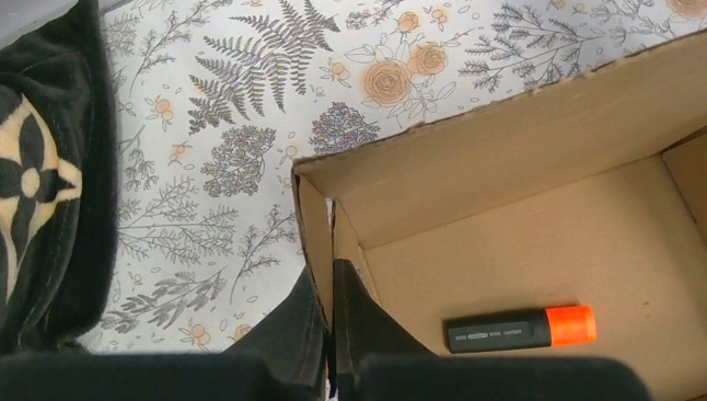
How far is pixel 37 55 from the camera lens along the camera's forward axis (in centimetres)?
40.2

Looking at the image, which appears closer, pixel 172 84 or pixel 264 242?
pixel 264 242

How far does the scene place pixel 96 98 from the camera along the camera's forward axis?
1.297 feet

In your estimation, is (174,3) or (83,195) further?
(174,3)

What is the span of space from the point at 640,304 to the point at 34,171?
47.1 cm

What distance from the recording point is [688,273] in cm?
35.6

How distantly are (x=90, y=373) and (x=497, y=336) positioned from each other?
34.8 centimetres

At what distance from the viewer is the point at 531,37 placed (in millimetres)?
399

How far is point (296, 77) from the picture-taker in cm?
40.3

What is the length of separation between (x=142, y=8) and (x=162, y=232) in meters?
0.207

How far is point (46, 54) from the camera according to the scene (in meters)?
0.403

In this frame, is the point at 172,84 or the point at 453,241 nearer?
the point at 453,241

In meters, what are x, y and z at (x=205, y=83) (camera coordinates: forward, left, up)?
(0.406, 0.129, 0.101)

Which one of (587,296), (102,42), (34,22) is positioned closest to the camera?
(587,296)

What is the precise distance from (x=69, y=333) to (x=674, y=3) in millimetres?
560

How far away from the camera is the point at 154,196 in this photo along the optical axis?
392 millimetres

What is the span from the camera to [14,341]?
1.100 ft

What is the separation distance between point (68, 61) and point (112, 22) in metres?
0.054

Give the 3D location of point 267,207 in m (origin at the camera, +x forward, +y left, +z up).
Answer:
(0.386, 0.071, -0.006)

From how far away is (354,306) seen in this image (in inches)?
4.01

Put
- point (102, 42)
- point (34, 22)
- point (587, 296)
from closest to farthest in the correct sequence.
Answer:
point (587, 296), point (102, 42), point (34, 22)

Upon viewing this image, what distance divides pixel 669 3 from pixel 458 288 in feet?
0.976

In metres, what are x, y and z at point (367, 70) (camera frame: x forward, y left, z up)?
(0.401, -0.011, 0.110)
